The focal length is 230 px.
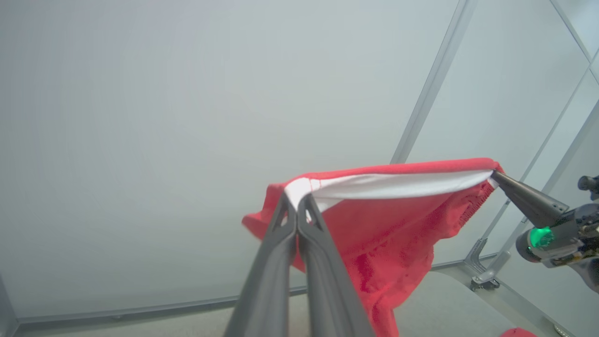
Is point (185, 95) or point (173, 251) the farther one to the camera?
point (173, 251)

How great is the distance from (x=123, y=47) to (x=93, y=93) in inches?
3.36

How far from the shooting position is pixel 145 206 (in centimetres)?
46.0

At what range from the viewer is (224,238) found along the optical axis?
0.565 m

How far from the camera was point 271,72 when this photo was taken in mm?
437

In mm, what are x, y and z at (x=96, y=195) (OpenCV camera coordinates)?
(-367, 58, 415)

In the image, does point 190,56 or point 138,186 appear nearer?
point 190,56

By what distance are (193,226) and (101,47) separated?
1.211 ft

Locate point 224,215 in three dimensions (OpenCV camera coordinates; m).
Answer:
(-0.168, 0.120, 0.535)

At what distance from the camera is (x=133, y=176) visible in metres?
0.426

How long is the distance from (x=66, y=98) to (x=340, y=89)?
47.5 cm

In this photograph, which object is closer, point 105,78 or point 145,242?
point 105,78

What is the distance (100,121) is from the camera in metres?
0.368

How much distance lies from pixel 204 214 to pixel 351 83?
433 mm

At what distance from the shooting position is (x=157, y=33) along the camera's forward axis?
1.138ft

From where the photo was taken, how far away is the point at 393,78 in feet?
1.755

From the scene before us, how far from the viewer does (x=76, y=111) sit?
1.146ft

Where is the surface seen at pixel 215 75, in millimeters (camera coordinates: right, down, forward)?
(-143, -154, 404)

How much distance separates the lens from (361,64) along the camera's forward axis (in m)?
0.490

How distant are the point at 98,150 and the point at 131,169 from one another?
59mm
